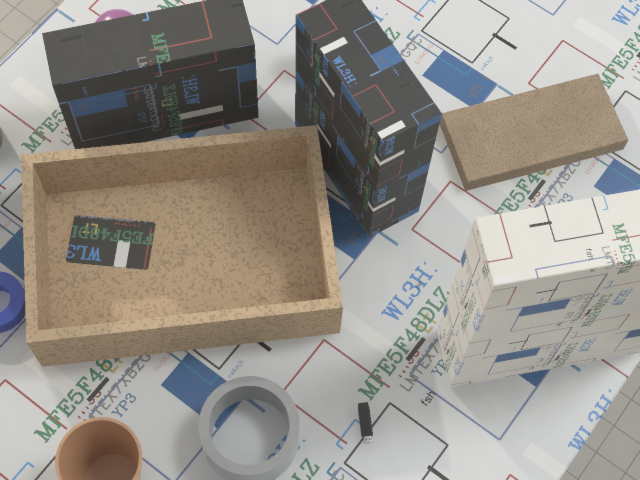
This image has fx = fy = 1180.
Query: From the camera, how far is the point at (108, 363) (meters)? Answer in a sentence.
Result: It's about 1.18m away.
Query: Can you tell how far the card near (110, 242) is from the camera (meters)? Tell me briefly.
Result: Roughly 1.23m.
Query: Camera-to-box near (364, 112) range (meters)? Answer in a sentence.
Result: That's 1.06m.
